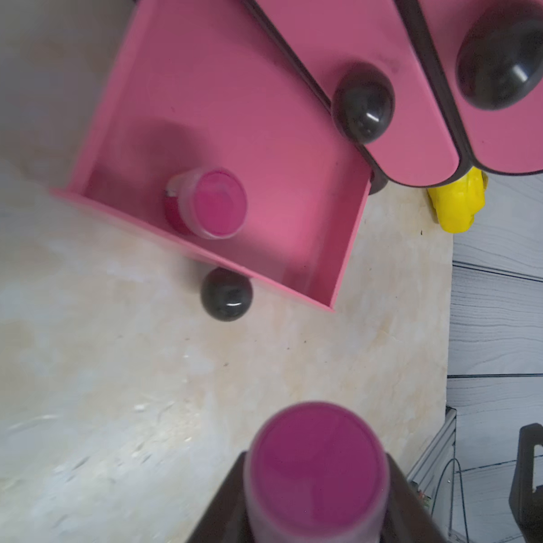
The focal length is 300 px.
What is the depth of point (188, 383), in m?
0.195
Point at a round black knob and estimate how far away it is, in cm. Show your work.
Pixel: (507, 50)
Endpoints: (470, 30), (540, 78)
Size in pixels = √((540 - 470)² + (78 - 30)²) = 85 px
True size ≈ 2.9 cm
Depth = focal length · true size / size in pixels = 300 · 2.9 / 85 = 10.2 cm
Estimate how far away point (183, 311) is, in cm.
18.7
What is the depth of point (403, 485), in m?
0.074
